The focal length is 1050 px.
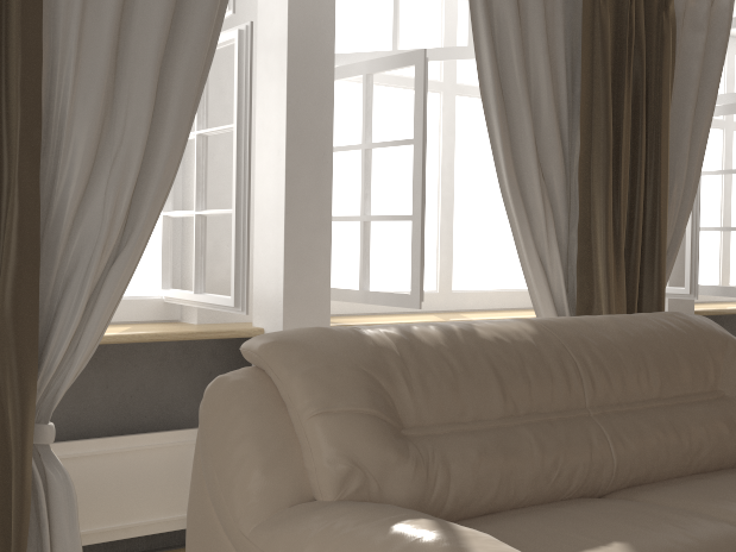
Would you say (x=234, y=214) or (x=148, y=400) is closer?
(x=234, y=214)

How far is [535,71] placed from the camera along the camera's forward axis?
384 centimetres

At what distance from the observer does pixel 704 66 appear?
14.7ft

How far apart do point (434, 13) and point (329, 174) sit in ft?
4.32

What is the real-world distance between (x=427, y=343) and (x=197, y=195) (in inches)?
47.6

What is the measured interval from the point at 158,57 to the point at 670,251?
239cm

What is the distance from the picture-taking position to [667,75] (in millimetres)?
4125

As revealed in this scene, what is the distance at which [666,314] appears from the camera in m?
3.44

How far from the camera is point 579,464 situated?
2.74 metres

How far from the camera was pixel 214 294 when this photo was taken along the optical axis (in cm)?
350

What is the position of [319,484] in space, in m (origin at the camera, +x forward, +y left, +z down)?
(2.35, 0.11, 0.46)

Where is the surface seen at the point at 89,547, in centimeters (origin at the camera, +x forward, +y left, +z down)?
(362, 95, 93)

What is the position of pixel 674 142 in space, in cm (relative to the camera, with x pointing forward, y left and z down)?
(434, -126, -55)

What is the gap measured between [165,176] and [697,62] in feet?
8.08

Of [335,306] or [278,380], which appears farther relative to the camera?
[335,306]

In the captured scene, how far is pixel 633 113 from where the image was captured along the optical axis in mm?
4096

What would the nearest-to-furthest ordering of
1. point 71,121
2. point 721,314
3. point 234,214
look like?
point 71,121, point 234,214, point 721,314

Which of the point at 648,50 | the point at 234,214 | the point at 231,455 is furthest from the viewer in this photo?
the point at 648,50

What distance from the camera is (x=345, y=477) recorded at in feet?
7.67

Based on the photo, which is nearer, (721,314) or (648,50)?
(648,50)

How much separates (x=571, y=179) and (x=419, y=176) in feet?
2.20

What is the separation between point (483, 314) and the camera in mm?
4622

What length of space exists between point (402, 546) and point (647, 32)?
2.78m
